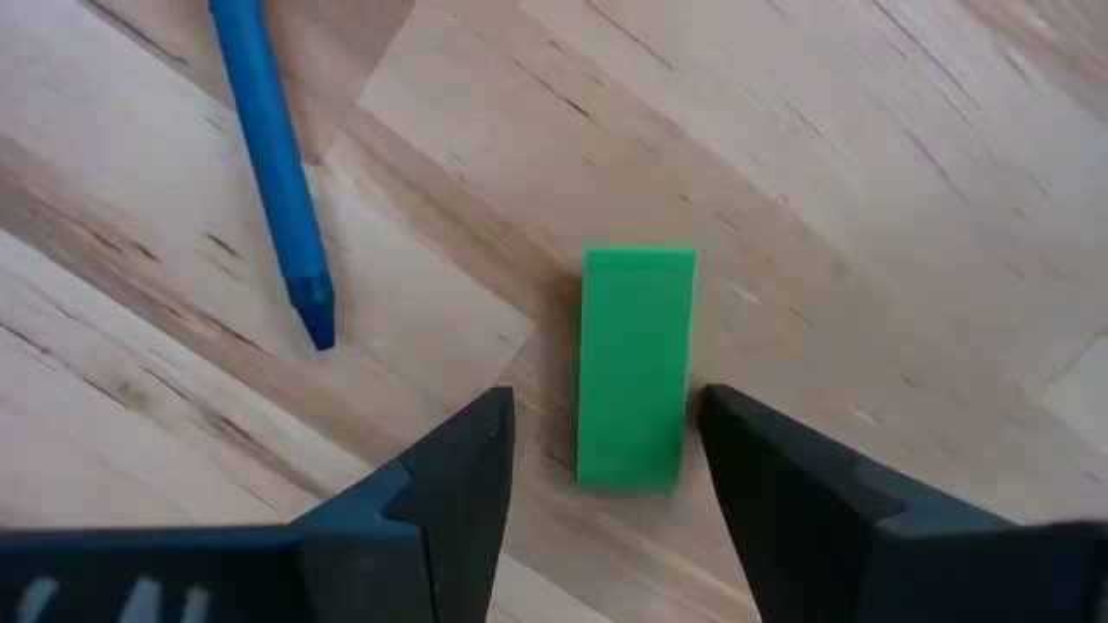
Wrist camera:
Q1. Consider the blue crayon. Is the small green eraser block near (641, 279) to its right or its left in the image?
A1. right

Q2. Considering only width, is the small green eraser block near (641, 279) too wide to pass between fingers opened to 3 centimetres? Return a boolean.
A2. False

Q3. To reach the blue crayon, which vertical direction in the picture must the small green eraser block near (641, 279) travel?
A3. up

